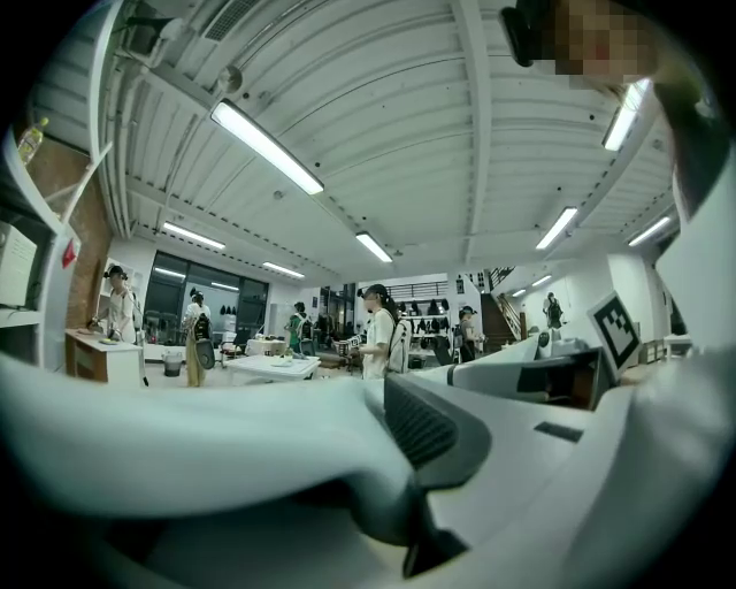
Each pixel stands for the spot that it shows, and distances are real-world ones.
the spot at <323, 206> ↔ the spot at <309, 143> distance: 0.82 m
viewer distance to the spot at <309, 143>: 1.37 m
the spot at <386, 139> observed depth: 1.36 m
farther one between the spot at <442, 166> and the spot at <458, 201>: The spot at <458, 201>
